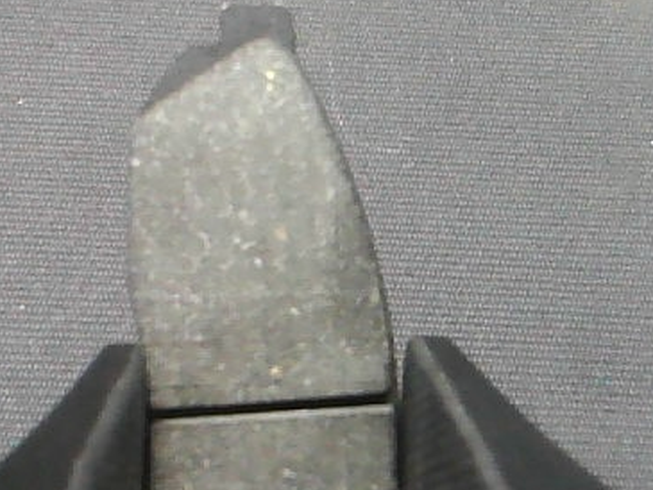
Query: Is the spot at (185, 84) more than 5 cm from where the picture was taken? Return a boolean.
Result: true
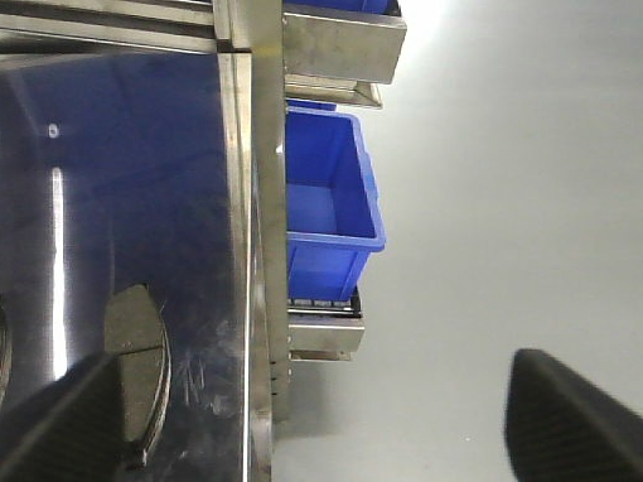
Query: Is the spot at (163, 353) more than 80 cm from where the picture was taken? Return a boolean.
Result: false
